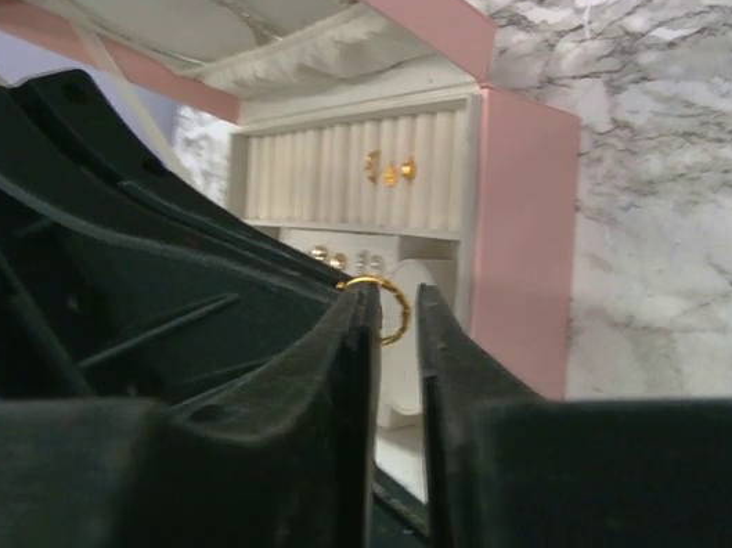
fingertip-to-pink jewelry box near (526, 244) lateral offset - Right by 0.057 metres
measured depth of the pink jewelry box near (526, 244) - 0.285 metres
